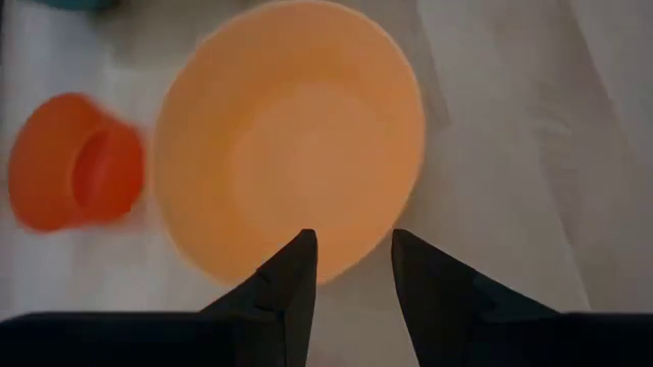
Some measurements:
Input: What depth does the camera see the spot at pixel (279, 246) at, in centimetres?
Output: It's about 23.3 centimetres away.
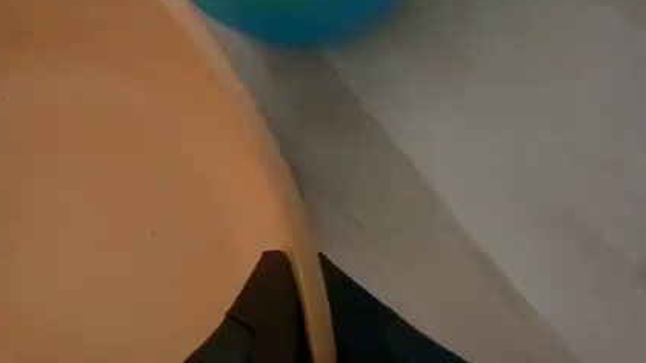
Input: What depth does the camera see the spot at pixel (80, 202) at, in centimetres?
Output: It's about 13.7 centimetres away.
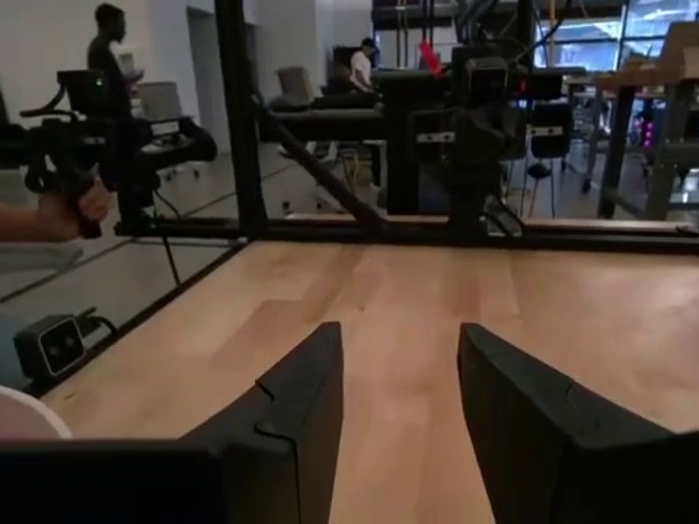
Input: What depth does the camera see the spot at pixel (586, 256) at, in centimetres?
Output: It's about 68.8 centimetres away.
